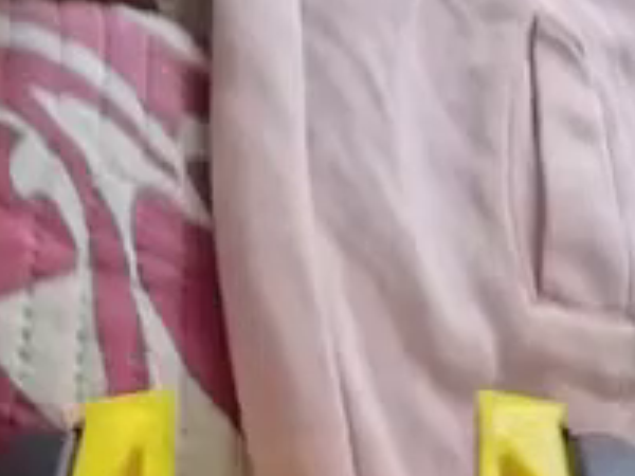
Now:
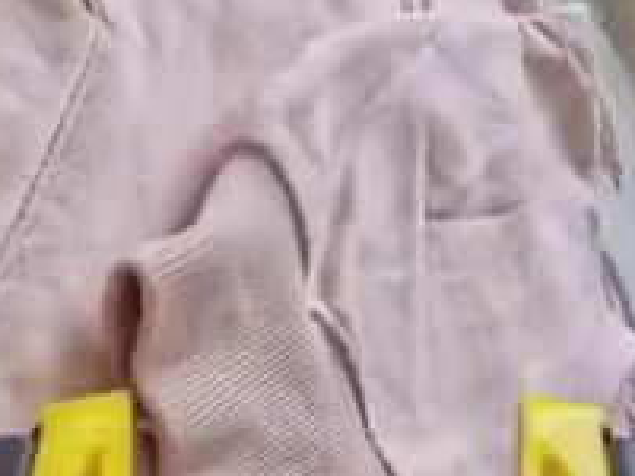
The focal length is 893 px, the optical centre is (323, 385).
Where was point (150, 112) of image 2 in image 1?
[615, 112]
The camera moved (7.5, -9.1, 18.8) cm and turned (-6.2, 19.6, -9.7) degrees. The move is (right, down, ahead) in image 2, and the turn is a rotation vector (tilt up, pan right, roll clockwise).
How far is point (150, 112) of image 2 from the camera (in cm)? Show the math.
Same point in image 1: (615, 112)
Lens distortion: too large to triangulate
Estimated depth ≈ 25.0 cm
